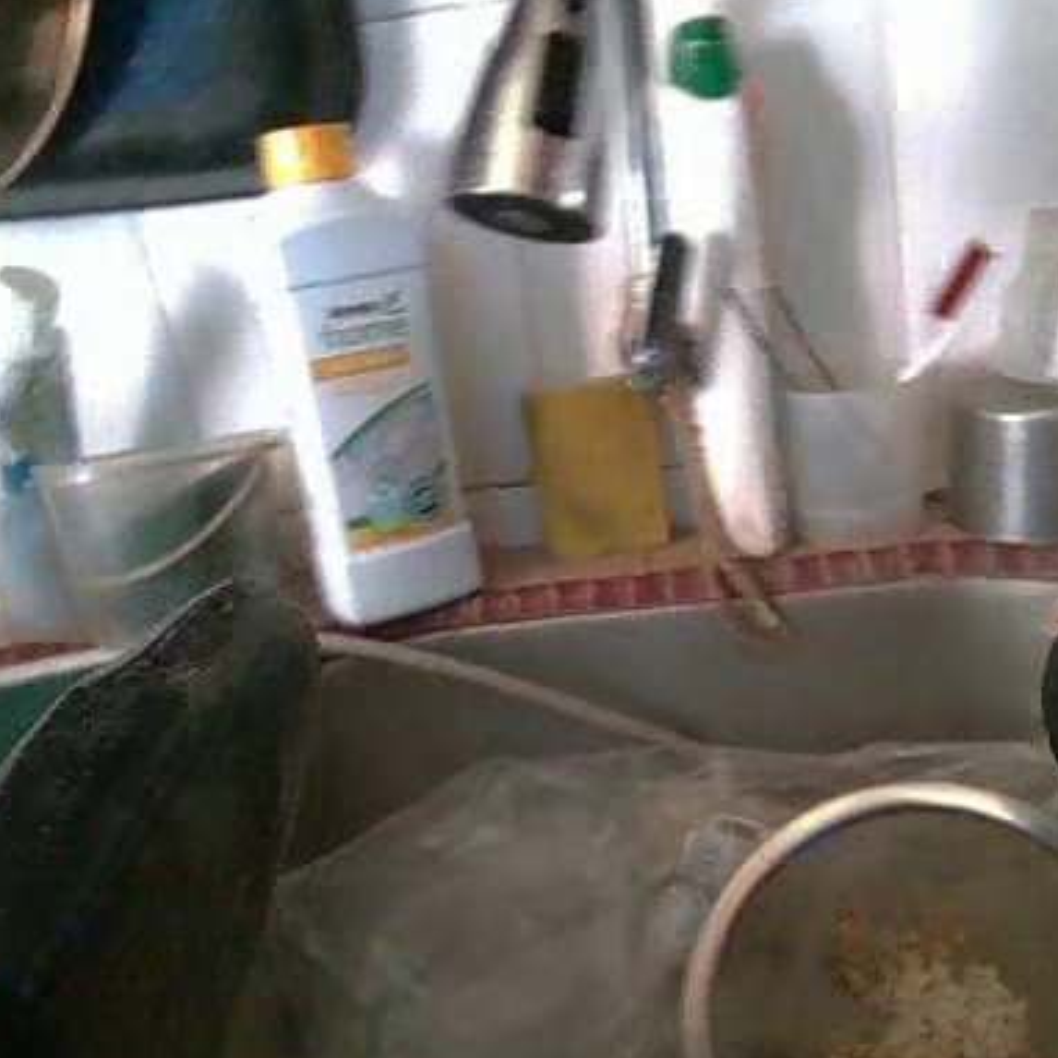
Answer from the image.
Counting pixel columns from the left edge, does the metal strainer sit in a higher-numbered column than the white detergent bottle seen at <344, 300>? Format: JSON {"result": "yes"}
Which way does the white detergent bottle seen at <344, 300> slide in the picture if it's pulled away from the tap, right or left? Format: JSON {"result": "left"}
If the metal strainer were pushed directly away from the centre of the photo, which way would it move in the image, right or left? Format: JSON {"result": "right"}
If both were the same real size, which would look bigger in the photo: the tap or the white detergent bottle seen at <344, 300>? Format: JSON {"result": "the tap"}
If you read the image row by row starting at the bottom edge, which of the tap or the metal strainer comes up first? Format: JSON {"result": "the metal strainer"}
